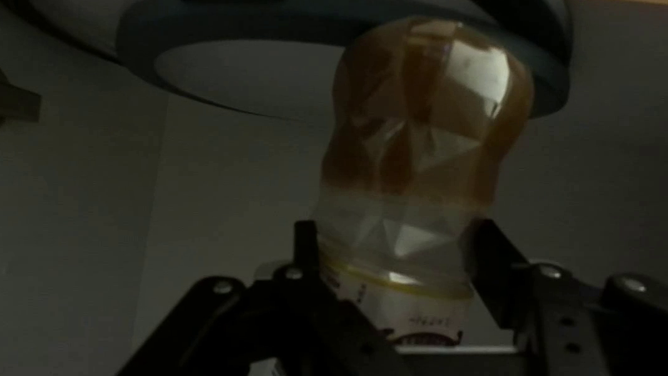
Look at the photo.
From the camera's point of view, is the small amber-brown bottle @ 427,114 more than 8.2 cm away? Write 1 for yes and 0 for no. 1
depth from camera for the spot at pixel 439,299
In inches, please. About 5.7 in.
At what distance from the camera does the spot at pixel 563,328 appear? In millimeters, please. About 96 mm.
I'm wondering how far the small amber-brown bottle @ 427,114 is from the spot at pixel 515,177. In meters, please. About 0.327 m.
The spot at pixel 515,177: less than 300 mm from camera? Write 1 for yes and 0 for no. 0
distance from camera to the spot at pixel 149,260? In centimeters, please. About 46.5 cm.
